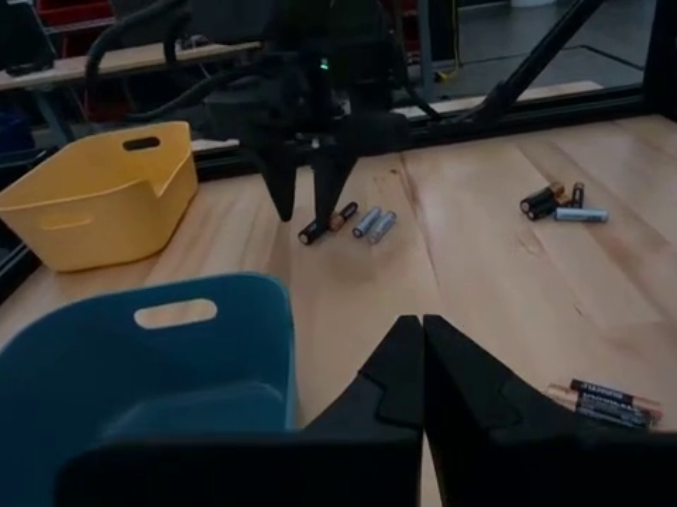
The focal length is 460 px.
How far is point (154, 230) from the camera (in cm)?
42.6
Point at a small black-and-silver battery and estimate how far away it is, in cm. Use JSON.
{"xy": [374, 213], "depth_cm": 43.8}
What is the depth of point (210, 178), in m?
0.591
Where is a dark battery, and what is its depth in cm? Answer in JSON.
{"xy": [310, 233], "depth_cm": 42.4}
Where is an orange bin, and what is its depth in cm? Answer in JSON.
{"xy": [95, 206], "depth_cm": 38.3}
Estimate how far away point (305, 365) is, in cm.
29.8
